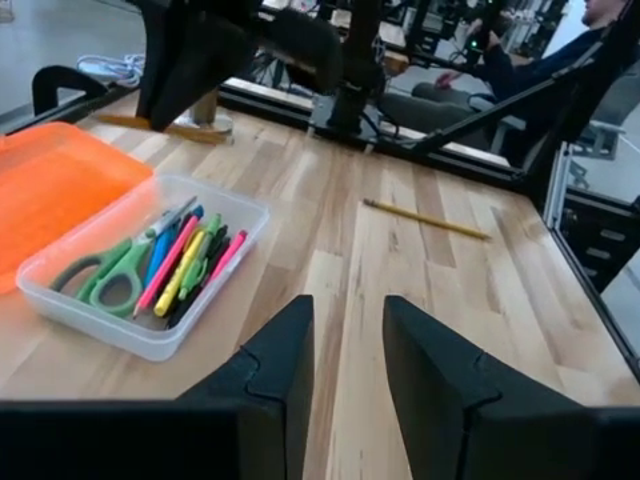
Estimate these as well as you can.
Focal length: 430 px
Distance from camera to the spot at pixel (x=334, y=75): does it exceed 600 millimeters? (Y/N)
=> N
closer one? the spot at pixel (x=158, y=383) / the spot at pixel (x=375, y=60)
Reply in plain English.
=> The closer one is the spot at pixel (x=158, y=383).
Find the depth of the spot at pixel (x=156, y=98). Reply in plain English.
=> That's 280 millimeters.
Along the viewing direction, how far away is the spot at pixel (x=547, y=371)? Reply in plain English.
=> Around 423 millimeters.
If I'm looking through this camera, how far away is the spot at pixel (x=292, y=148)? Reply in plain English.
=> About 704 millimeters from the camera.
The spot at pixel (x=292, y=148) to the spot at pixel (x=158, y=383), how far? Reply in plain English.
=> It comes to 476 millimeters.
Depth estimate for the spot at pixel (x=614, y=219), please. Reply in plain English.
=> Looks like 800 millimeters.
